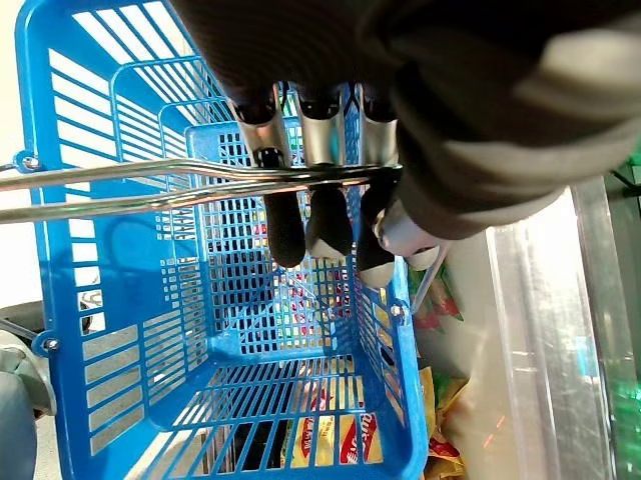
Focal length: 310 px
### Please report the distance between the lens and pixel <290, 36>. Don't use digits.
seven centimetres

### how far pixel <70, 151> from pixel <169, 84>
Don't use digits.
sixteen centimetres

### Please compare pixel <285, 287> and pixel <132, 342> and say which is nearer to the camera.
pixel <132, 342>

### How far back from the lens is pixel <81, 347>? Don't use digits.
twenty-five centimetres

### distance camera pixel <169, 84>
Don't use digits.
thirty-six centimetres

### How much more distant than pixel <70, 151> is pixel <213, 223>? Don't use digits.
twenty-one centimetres

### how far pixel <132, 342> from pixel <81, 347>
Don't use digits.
five centimetres

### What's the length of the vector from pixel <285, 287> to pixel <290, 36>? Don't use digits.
forty-two centimetres

